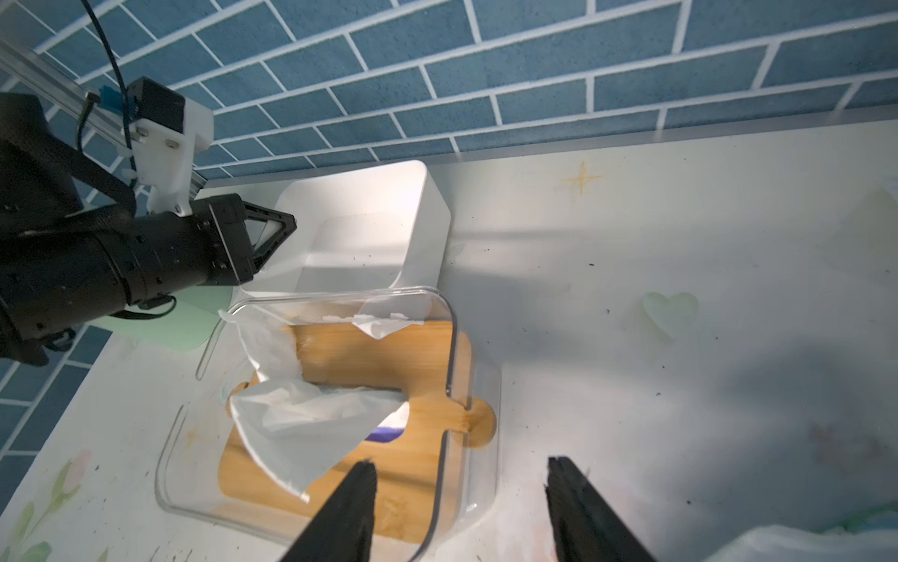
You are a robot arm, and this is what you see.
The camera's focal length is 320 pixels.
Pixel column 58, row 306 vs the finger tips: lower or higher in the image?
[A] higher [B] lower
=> A
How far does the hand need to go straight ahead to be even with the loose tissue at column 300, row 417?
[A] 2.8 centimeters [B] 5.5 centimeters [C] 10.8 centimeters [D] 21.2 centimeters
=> B
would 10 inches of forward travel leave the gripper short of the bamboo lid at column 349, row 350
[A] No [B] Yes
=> A
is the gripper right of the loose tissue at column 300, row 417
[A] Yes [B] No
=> A
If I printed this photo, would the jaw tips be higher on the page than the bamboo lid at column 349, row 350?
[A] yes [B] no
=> B
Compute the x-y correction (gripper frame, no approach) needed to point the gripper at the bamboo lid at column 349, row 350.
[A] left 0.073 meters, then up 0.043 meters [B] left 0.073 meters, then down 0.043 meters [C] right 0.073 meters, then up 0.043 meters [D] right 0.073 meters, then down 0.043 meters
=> B
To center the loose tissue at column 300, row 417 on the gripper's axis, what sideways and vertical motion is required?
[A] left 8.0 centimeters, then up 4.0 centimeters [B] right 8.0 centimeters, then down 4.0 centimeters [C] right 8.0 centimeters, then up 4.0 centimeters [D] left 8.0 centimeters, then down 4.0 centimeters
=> D
